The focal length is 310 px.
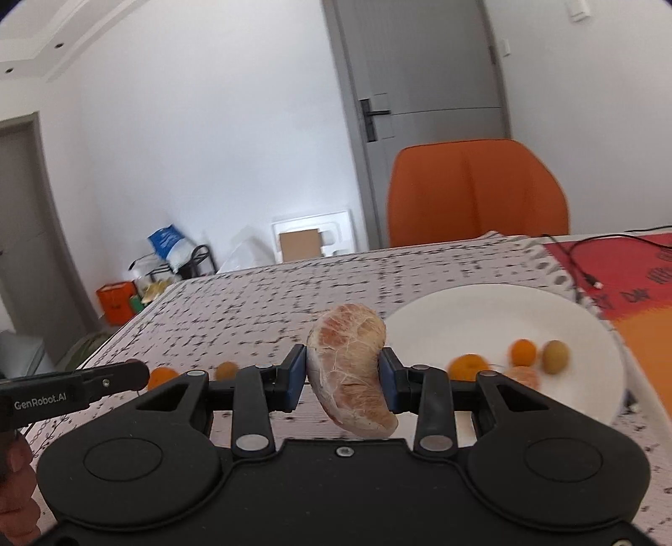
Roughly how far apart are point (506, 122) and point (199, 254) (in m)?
2.00

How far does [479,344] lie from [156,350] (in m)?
0.38

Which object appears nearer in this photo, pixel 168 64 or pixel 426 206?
pixel 426 206

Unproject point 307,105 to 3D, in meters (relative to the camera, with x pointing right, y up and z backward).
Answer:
(-0.207, 0.929, -1.497)

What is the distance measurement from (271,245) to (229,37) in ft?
4.36

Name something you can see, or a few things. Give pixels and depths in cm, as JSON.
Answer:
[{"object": "peeled pomelo segment", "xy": [351, 368], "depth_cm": 11.5}, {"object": "worktop", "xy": [261, 303], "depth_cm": 42.6}, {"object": "oranges", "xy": [468, 366], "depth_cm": 20.0}, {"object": "white plate", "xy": [441, 319], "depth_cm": 27.8}]

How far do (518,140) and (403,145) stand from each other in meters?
0.62

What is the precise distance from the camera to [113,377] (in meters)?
0.15

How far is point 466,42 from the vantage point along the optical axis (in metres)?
1.23

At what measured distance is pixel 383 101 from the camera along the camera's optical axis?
1440mm

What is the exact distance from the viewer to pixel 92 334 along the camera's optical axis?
2080 mm

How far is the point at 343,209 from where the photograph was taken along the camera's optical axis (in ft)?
5.69

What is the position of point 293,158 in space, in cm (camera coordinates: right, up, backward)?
(-28.9, 66.1, -163.4)

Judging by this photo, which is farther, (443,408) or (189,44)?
(189,44)

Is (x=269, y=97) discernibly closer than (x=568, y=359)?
No

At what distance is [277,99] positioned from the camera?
4.890 ft

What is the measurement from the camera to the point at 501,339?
25.3 centimetres

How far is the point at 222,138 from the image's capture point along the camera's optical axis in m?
1.61
